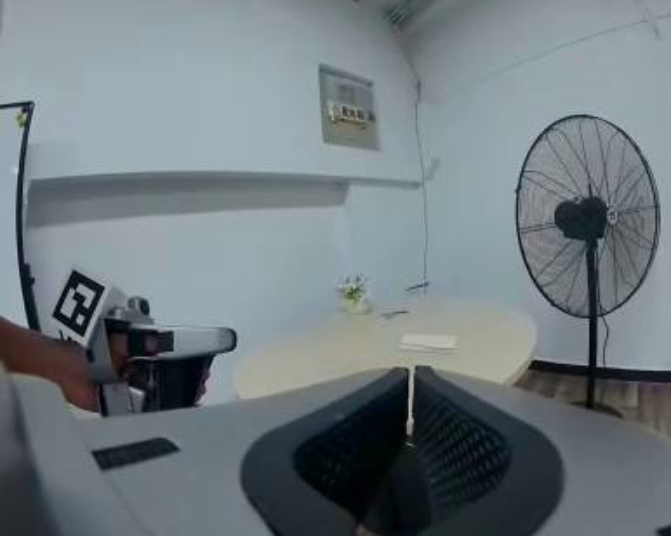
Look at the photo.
Operator: Estimate the real-world distance between the point at column 461, row 60 and the point at column 498, row 100. In m, please. Just the number.
Robot: 0.51
Operator: the depth at the point at column 543, row 25? In m, please. Just the number.
Robot: 0.95
Operator: Going by depth from the camera, is the point at column 407, row 72 the nearer one relative to the point at column 407, row 352? Return a boolean.
Robot: false
Operator: is the point at column 498, row 100 more distant from the lens than the point at column 624, row 101
Return a boolean.
Robot: true
